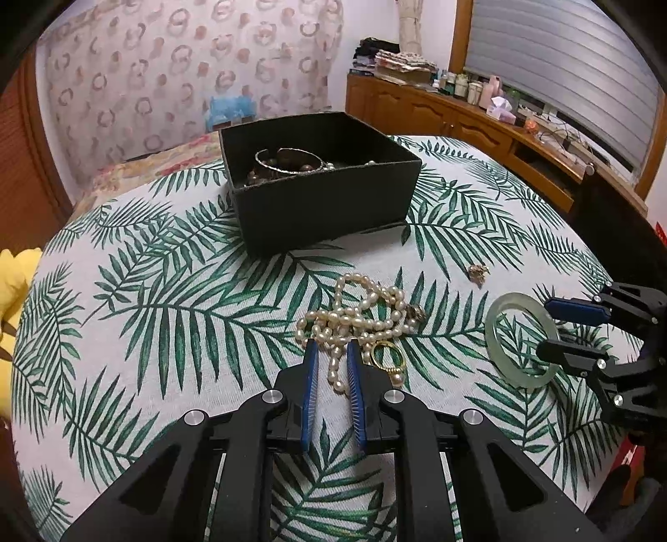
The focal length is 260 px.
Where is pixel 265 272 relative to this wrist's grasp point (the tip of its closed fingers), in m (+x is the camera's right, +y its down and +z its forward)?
(-0.043, -0.042, 0.031)

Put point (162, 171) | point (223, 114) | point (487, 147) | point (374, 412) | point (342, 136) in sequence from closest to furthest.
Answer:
point (374, 412)
point (342, 136)
point (162, 171)
point (487, 147)
point (223, 114)

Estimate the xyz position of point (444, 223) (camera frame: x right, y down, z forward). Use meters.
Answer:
(0.097, -0.053, 0.206)

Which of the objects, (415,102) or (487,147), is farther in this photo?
(415,102)

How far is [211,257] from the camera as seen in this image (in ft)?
0.55

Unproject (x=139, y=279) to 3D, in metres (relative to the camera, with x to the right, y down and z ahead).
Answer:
(-0.144, -0.003, 0.151)

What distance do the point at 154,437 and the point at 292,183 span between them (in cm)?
15.7

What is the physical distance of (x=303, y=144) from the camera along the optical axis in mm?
229

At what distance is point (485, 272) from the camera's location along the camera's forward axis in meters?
0.17

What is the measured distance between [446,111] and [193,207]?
145.7 centimetres

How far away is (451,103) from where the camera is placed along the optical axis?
1025 mm

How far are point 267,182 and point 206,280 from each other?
7.7 cm

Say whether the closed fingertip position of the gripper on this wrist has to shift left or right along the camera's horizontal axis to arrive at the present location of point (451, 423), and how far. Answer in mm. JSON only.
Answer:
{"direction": "right", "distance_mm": 39}

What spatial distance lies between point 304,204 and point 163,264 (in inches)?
4.54

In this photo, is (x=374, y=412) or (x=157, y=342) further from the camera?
(x=157, y=342)

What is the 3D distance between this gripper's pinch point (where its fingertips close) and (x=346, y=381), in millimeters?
18

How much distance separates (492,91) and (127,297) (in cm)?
168.0

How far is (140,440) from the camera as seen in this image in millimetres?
88

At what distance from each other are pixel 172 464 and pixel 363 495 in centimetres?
8.4

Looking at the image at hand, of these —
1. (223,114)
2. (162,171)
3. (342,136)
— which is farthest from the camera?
(223,114)

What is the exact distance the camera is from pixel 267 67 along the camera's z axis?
135.2 centimetres

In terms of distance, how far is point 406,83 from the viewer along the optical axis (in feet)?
4.07

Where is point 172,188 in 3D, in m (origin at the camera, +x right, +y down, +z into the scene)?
(-0.175, -0.104, 0.226)

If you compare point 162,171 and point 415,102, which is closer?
point 162,171

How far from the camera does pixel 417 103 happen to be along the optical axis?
1.23 metres

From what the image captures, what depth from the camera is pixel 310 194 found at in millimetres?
143

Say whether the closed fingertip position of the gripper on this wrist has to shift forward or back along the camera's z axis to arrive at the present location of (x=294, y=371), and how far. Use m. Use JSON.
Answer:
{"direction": "back", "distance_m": 0.034}
